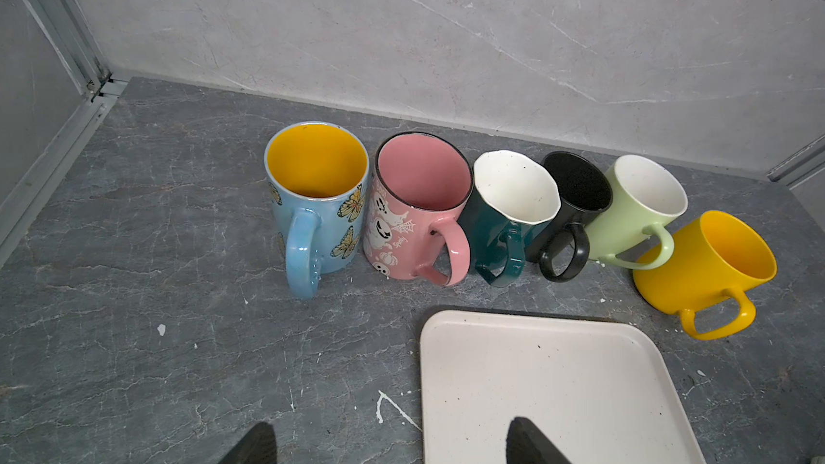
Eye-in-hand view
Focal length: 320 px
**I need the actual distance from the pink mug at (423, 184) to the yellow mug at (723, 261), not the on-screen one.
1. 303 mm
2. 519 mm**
1

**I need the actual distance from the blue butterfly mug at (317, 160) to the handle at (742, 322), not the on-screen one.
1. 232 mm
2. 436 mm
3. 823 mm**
2

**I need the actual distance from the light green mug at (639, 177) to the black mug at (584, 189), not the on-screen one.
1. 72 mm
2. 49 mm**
1

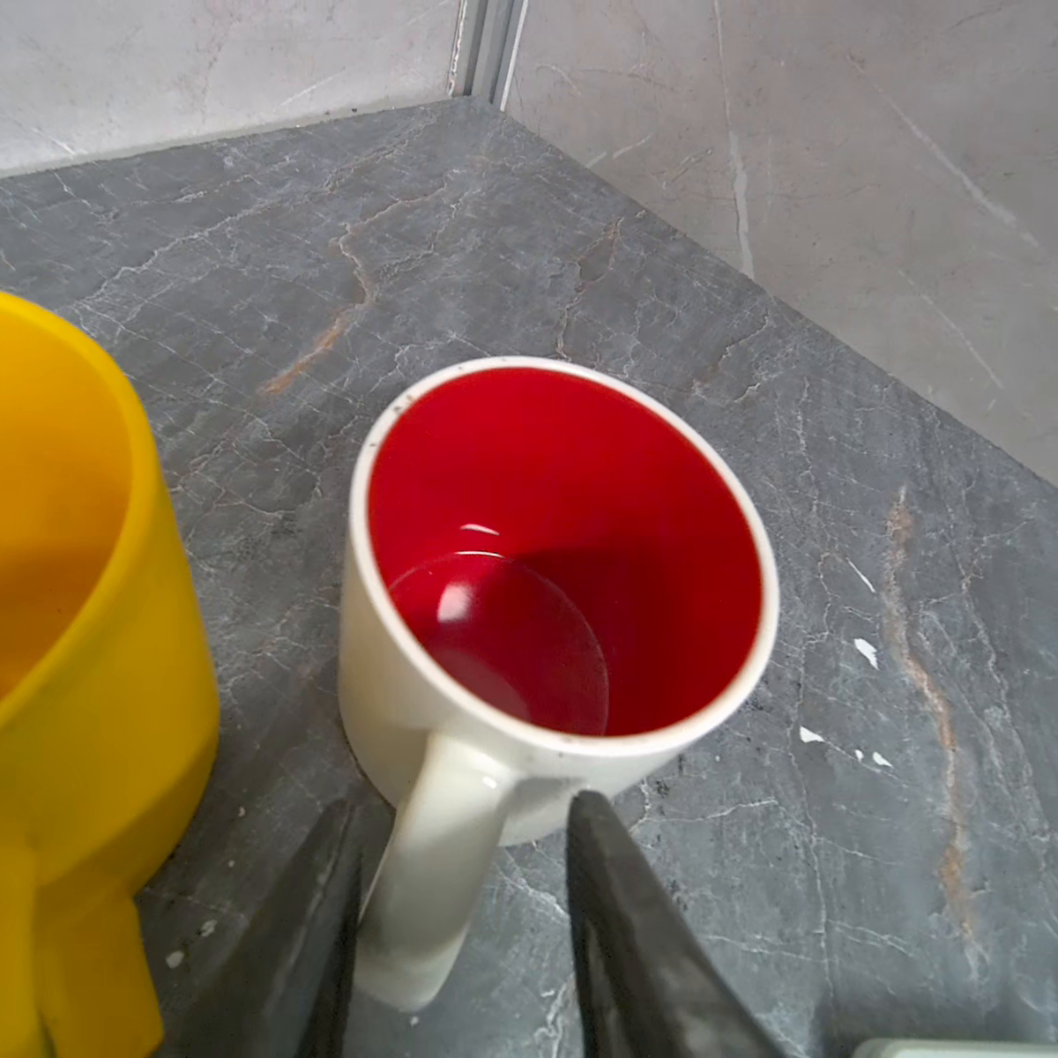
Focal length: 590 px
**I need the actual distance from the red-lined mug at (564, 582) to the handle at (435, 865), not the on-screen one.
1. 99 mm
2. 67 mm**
1

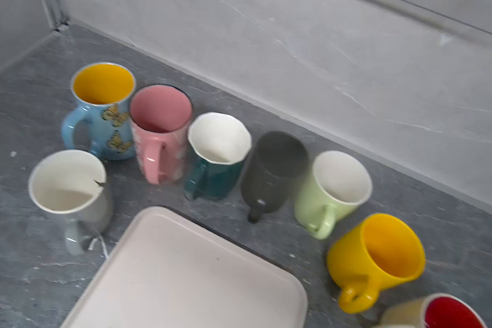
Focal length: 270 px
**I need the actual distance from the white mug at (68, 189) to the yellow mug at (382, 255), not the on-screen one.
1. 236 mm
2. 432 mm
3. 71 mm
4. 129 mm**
2

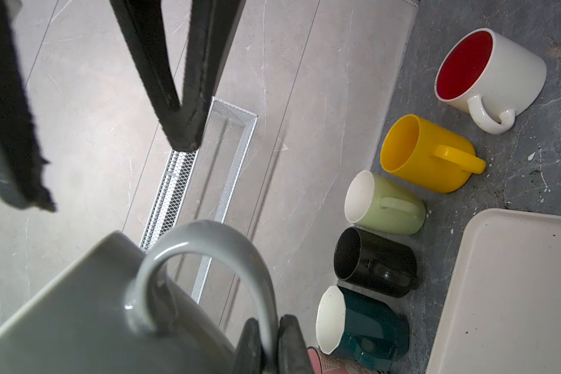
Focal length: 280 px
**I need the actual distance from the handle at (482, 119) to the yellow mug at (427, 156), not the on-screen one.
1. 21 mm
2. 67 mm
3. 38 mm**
2

